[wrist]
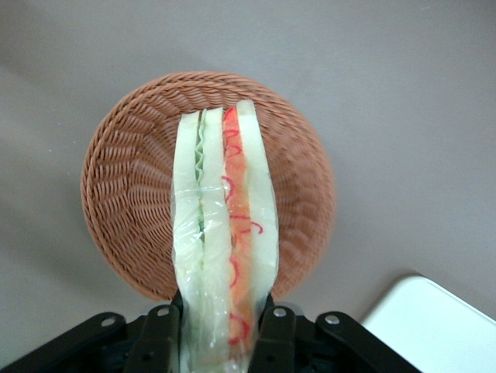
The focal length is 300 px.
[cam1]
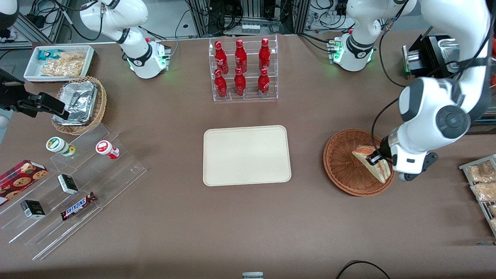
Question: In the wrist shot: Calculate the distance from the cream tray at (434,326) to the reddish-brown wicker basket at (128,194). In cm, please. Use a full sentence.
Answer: The distance from the cream tray at (434,326) to the reddish-brown wicker basket at (128,194) is 46.6 cm.

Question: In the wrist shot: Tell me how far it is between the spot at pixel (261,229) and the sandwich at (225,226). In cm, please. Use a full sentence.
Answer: The actual distance between the spot at pixel (261,229) and the sandwich at (225,226) is close to 1.6 cm.

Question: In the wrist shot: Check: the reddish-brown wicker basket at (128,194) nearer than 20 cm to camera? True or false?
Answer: false

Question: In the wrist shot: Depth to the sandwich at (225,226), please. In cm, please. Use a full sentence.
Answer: The camera is separated from the sandwich at (225,226) by 13.1 cm.

